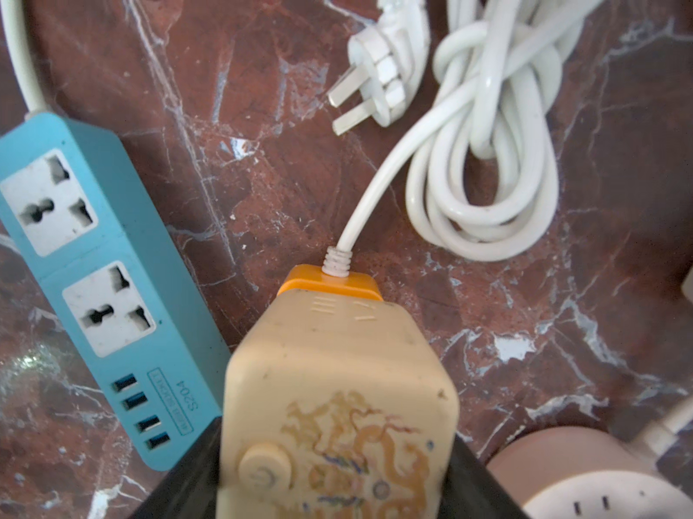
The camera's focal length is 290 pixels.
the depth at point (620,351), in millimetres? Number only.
166
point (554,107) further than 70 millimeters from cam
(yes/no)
yes
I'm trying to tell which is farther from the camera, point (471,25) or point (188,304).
point (188,304)
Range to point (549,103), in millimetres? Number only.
118
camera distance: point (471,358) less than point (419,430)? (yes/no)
no
